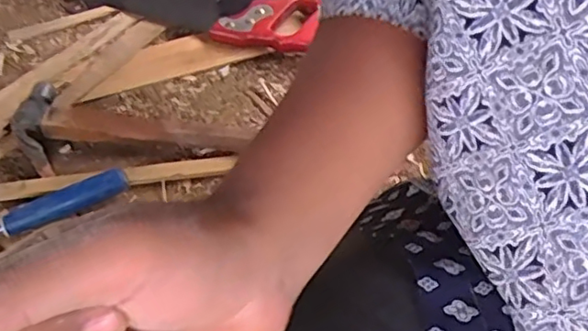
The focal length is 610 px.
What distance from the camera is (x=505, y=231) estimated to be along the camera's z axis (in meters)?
0.26

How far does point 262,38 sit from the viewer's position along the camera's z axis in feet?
2.23

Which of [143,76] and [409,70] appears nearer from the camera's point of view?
[409,70]

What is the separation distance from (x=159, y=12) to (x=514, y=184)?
1.894 ft

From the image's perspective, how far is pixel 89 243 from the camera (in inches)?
7.36

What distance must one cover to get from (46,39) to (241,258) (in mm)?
587

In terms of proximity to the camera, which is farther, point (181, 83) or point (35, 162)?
point (181, 83)

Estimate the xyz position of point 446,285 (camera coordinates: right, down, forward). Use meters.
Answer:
(0.070, 0.055, 0.285)

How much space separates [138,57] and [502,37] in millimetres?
530

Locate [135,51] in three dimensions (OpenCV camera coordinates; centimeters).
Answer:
(-18.5, -13.2, 69.2)

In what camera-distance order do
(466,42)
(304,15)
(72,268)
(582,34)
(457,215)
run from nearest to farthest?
(72,268), (582,34), (466,42), (457,215), (304,15)

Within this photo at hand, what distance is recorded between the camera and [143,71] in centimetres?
67.1

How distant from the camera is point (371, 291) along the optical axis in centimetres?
29.5

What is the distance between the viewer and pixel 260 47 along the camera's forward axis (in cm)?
68.5

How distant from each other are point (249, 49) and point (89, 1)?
0.24 m

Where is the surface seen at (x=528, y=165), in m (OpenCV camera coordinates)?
(0.093, 0.000, 0.244)

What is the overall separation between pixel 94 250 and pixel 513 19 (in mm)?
166

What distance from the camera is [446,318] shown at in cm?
27.5

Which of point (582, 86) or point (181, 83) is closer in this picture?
point (582, 86)

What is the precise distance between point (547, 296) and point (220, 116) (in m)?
0.43

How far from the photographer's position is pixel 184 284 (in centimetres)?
20.1

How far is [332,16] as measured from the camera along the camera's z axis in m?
0.34

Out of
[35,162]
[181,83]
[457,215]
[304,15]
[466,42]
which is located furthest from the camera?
[304,15]
